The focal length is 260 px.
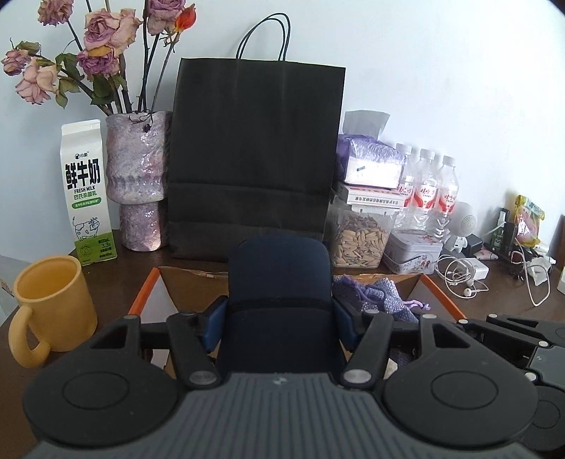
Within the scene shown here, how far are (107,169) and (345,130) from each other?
1.365ft

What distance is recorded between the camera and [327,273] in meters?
0.15

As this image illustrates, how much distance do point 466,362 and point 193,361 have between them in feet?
0.26

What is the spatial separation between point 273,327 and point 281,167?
297 mm

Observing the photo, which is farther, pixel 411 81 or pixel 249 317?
pixel 411 81

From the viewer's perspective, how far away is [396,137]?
47.1cm

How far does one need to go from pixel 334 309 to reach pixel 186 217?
0.33 m

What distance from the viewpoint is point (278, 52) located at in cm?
39.3

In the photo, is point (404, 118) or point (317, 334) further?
point (404, 118)

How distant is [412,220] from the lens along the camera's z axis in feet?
1.63

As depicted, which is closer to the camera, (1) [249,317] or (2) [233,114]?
(1) [249,317]

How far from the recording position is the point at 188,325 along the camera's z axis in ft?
0.31

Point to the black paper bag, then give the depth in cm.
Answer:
(254, 159), 37.6 cm

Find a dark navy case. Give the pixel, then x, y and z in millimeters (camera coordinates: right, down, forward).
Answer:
(279, 279), at (-1, 24, 142)

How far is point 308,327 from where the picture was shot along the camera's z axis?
0.12 metres

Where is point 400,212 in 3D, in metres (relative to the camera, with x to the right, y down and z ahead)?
(0.241, -0.048, 0.491)

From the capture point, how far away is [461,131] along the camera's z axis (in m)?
0.47

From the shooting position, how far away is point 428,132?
46.9 centimetres

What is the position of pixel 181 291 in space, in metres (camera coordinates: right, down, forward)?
(-0.112, 0.063, 0.278)
